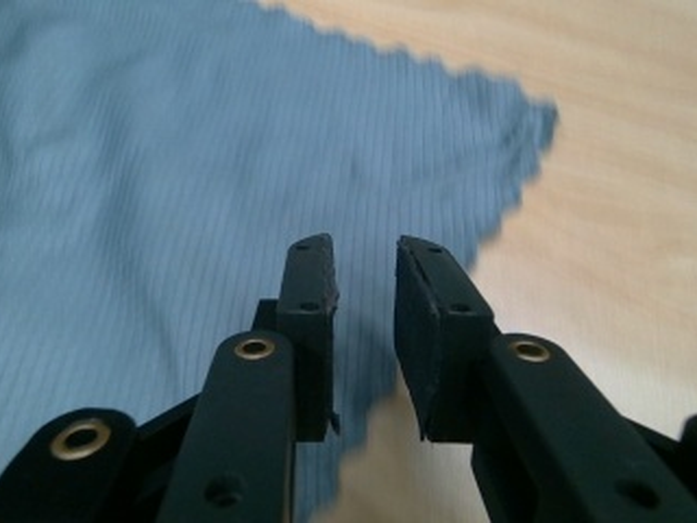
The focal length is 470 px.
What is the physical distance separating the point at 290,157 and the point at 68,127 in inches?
3.09

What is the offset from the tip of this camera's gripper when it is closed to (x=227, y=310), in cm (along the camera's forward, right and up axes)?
(1.0, -3.5, -0.4)

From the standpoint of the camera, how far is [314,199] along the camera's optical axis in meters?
0.141

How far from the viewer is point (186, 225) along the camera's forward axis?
0.135 meters

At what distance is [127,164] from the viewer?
14.7cm

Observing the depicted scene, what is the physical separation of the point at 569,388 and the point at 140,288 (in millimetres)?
105

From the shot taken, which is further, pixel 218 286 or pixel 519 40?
pixel 519 40

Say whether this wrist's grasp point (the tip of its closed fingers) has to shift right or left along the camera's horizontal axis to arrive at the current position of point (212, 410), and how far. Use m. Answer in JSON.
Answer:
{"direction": "left", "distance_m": 0.020}

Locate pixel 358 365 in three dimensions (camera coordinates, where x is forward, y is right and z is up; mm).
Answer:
(103, 2, -23)

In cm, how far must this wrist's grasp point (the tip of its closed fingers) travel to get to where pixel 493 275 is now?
4.0

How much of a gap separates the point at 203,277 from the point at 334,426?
53 mm

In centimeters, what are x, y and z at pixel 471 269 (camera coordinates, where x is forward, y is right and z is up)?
(13.1, 3.3, -0.2)

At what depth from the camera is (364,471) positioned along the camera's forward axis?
105mm

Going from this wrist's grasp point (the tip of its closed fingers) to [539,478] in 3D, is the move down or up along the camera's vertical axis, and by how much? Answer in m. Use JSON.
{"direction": "down", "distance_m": 0.017}

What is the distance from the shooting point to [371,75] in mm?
169

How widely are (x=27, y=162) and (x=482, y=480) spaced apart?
159 millimetres

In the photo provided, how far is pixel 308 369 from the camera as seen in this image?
0.253 ft

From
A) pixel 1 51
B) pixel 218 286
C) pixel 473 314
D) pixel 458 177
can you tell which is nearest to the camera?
pixel 473 314

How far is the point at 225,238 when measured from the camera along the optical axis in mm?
133

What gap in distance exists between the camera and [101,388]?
112mm

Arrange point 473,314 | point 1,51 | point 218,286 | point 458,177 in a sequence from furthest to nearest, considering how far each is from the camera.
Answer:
point 1,51 → point 458,177 → point 218,286 → point 473,314

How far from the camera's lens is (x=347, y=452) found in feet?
0.350

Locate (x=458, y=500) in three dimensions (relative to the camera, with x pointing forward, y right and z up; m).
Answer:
(0.103, 0.024, -0.051)

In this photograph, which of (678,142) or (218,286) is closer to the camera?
(218,286)

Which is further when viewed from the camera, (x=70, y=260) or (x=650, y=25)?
(x=650, y=25)

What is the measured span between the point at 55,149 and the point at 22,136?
15mm

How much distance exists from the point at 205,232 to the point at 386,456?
77 mm
